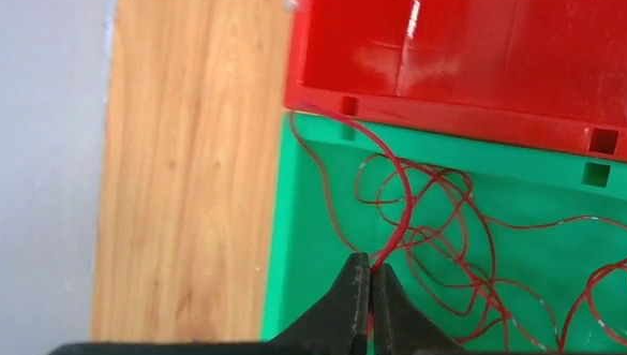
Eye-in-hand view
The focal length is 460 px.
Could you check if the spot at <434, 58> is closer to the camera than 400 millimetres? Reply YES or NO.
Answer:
YES
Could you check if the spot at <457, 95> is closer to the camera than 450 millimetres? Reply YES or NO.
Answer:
YES
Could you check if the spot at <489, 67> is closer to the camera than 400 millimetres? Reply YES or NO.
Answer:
YES
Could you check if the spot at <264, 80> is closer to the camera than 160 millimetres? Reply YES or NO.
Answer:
NO
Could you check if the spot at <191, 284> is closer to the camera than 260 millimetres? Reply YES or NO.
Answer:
NO
